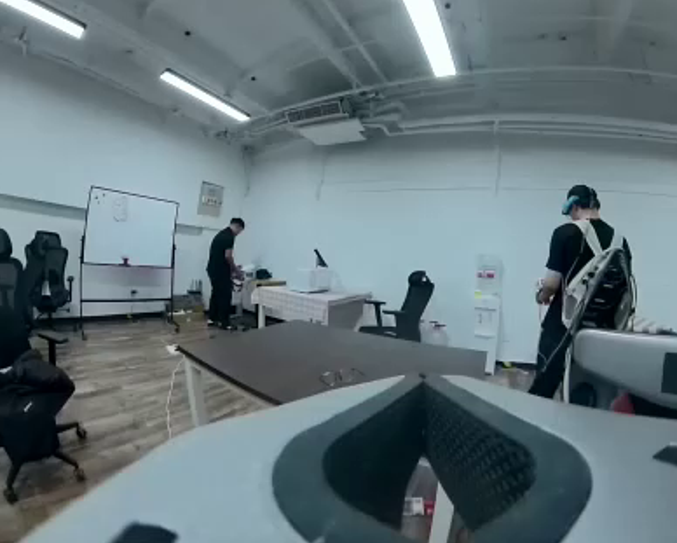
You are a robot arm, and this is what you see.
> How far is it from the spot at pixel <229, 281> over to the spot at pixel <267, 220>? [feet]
3.9
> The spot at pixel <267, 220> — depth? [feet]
14.7
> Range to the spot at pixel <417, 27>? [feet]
4.3
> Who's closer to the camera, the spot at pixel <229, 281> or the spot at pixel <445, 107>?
spot at pixel <445, 107>
